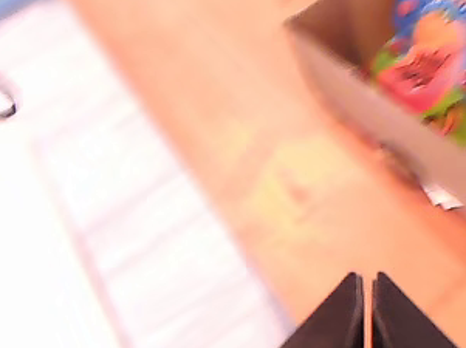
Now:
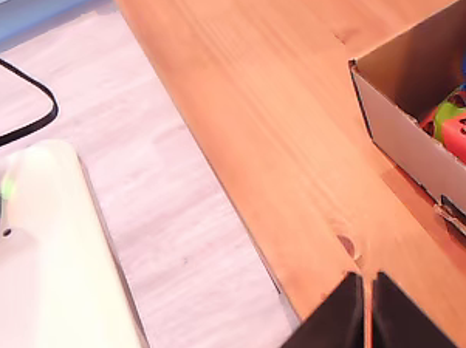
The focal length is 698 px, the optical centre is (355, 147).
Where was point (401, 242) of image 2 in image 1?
[348, 189]
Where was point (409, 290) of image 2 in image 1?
[358, 232]
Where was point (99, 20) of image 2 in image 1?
[42, 13]
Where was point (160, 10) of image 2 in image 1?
out of view
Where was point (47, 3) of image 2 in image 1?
out of view
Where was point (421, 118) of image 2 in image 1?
[358, 71]
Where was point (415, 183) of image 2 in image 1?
[356, 133]
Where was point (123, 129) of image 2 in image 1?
[77, 120]
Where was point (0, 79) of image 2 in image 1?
out of view
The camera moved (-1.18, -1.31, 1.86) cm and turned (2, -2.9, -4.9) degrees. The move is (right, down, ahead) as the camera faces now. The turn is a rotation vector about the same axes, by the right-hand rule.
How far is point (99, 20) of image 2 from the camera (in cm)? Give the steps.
Match in image 1: (42, 13)
Lens distortion: small
With the camera's turn undone = (42, 13) rotated by (-2, 2.9, 4.9) degrees = (96, 17)
Disparity in x = 96 - 99 = -3 px, too small to triangulate
Depth by eye: about 195.6 cm
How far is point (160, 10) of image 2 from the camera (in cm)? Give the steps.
Match in image 1: out of view, so can't triangulate
Depth by eye: about 61.4 cm
